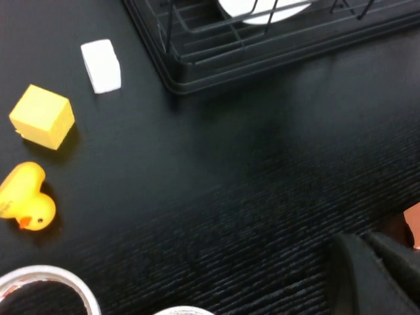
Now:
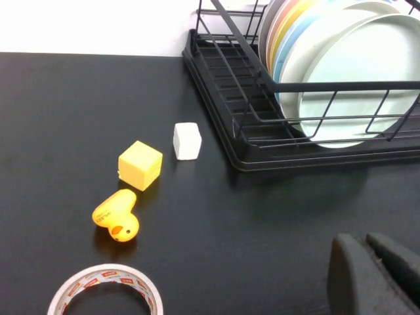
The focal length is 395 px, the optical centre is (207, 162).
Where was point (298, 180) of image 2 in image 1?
[251, 94]
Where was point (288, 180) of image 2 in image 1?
[238, 96]
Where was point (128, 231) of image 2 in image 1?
[40, 220]
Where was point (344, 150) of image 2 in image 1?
[305, 41]
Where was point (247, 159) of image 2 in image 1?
[184, 80]
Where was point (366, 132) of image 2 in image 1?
[331, 13]
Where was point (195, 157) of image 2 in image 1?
[119, 85]
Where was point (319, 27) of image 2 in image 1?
out of view
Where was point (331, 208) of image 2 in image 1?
[291, 125]
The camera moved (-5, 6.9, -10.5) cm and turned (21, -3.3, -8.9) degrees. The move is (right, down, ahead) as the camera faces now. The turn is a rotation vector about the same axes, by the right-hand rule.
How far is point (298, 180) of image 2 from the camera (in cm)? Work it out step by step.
Same point in image 1: (251, 94)
Lens distortion: small
Corrected for the turn = (251, 94) rotated by (-21, 3.3, 8.9) degrees = (274, 250)
Disparity in y = 250 - 180 = 70 px
Pixels from centre = 250 - 162 = 88 px
Depth = (focal length × move down - pixels from centre × move ahead) / disparity = (395 × 6.9 - 88 × (-10.5)) / 70 = (2725.5 - (-924)) / 70 = 3649.5 / 70 = 52.1 cm
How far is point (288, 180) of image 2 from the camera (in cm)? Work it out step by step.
Same point in image 1: (238, 96)
Lens distortion: small
Corrected for the turn = (238, 96) rotated by (-21, 3.3, 8.9) degrees = (260, 250)
Disparity in y = 250 - 180 = 70 px
Pixels from centre = 250 - 162 = 88 px
Depth = (focal length × move down - pixels from centre × move ahead) / disparity = (395 × 6.9 - 88 × (-10.5)) / 70 = (2725.5 - (-924)) / 70 = 3649.5 / 70 = 52.1 cm
